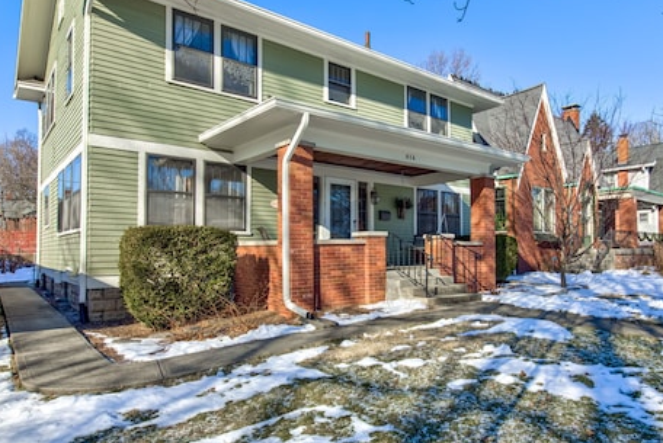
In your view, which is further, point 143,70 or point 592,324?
point 143,70

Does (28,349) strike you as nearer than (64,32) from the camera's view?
Yes

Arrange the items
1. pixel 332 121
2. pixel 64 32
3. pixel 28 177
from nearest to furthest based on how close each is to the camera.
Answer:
pixel 332 121
pixel 64 32
pixel 28 177

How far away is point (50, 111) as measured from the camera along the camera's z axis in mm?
12900

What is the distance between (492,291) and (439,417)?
299 inches

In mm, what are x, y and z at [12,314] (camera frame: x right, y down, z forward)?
(-5759, 1697, 8889)

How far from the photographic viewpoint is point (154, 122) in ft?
28.8

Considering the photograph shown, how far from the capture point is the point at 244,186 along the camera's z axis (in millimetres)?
9643

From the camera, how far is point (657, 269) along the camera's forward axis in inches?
546

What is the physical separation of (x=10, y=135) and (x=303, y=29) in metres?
40.3

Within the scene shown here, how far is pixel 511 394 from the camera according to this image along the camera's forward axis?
3890 millimetres

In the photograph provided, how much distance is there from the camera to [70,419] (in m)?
3.92

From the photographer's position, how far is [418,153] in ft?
31.3

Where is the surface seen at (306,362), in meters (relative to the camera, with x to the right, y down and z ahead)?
(-0.27, 1.59, 5.16)

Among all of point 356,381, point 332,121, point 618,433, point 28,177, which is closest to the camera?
point 618,433

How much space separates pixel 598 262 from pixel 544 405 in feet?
43.7

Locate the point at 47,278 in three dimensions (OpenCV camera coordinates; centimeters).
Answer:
(-750, 151, 1292)

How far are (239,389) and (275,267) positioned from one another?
12.1ft

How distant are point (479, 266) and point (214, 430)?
827 centimetres

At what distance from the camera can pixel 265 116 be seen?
7498 mm

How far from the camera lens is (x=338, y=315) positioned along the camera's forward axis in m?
7.74

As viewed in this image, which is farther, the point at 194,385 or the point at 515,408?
the point at 194,385

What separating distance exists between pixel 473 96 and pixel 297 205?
8313 millimetres
